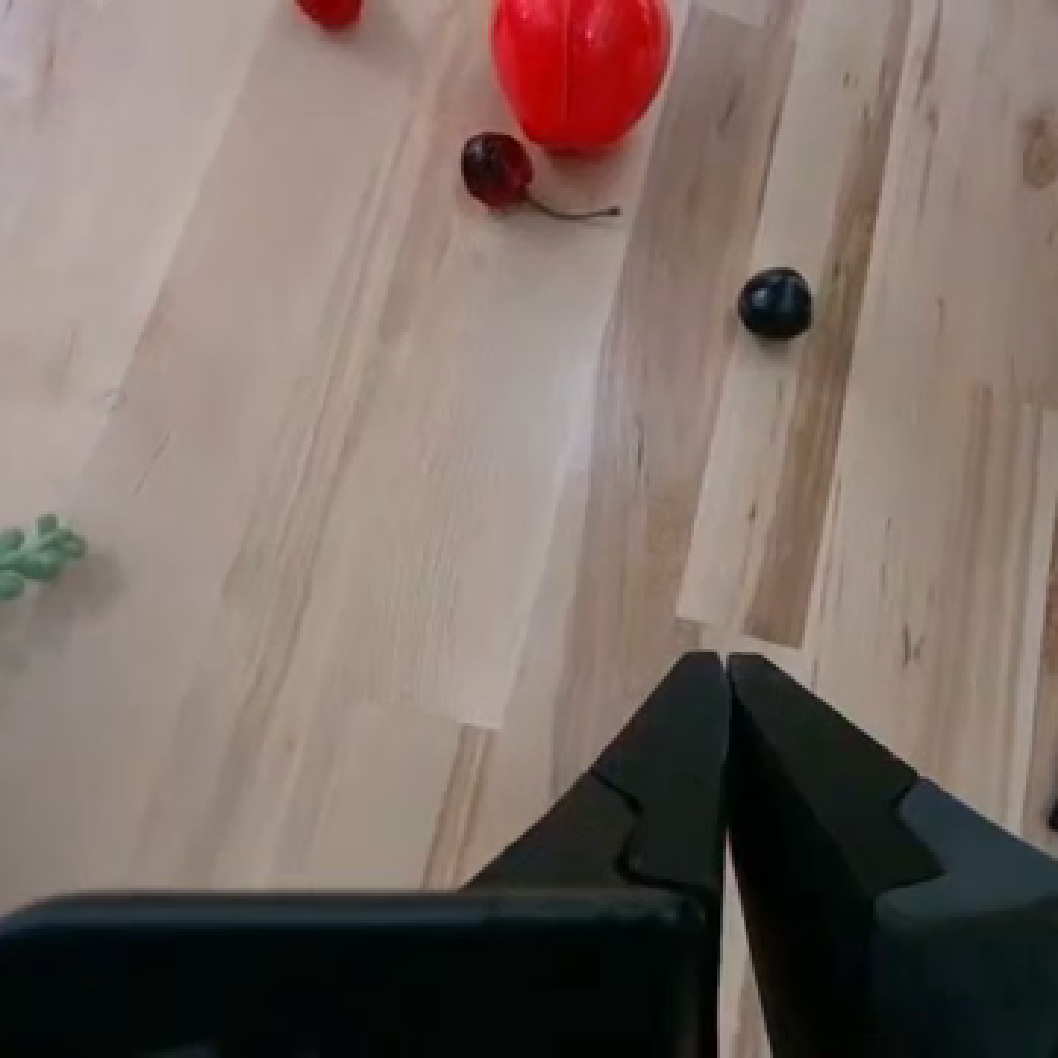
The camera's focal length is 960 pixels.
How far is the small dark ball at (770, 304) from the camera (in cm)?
32.9
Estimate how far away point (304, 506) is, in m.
0.284
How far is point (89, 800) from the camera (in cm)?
25.3
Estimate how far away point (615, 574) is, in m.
0.303
